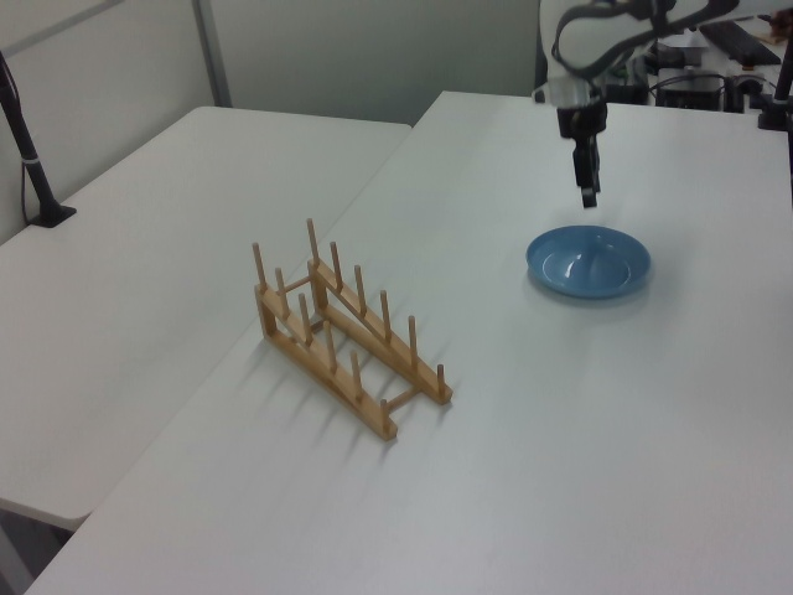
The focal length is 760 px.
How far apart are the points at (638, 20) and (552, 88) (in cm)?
23.0
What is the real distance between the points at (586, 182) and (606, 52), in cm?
23.8
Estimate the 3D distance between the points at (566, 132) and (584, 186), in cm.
9.5
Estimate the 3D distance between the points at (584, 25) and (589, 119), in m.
0.198
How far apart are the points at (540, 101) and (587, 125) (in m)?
0.103
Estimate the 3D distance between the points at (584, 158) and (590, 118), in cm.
6.6
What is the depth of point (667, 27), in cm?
99.3
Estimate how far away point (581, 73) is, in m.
1.087
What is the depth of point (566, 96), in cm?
120.4
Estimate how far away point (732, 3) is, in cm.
94.5
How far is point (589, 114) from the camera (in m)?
1.214
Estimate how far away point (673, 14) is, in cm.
98.0
